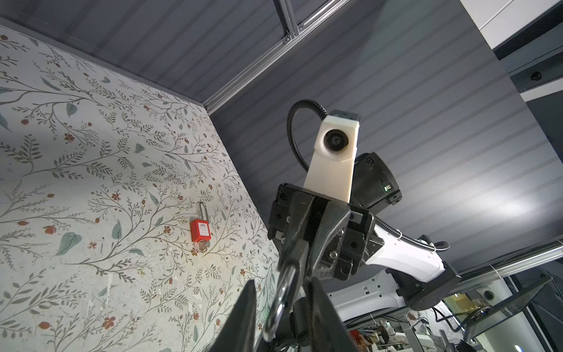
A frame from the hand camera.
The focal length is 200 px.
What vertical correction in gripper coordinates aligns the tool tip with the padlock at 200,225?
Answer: down 215 millimeters
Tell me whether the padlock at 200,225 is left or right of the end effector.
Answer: left
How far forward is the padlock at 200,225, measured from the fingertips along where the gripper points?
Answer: 306 millimeters
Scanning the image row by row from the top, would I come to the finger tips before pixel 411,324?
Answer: yes
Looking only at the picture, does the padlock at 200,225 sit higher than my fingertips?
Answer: yes
